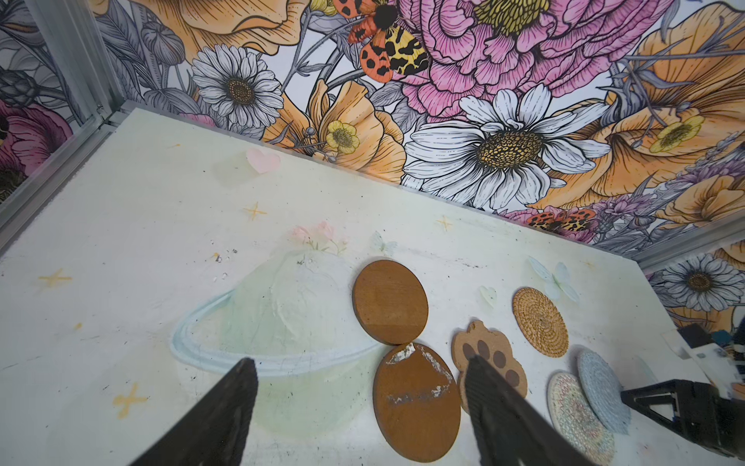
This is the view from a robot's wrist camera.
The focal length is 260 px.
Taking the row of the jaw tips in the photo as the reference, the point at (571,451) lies below it.
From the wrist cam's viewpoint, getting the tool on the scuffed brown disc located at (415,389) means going down.
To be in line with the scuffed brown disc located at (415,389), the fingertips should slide 6.3 cm right.
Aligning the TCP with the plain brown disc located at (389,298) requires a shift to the right.
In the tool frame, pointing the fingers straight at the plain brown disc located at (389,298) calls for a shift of 3.9 cm right and 15.6 cm down.
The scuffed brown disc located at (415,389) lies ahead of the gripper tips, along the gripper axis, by 13.0 cm.
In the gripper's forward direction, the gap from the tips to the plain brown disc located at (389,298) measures 21.5 cm.
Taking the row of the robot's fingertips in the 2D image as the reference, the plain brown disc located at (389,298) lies above it.
